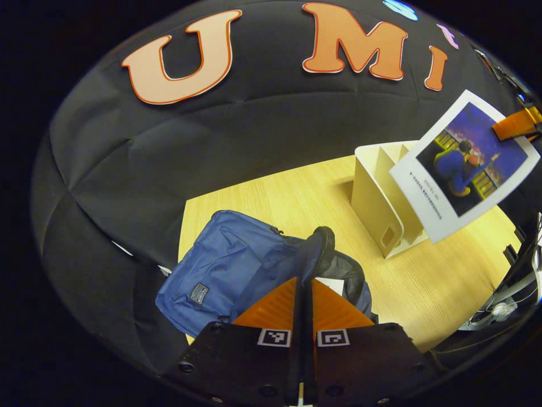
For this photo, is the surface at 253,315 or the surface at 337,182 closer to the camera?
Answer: The surface at 253,315.
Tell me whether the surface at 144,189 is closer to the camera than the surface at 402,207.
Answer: No
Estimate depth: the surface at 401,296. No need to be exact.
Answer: About 29 centimetres.
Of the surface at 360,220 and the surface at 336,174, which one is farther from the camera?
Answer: The surface at 336,174 is further.
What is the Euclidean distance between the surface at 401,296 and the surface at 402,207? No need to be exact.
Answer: ~26 centimetres
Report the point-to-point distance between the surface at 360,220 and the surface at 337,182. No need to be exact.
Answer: roughly 19 centimetres
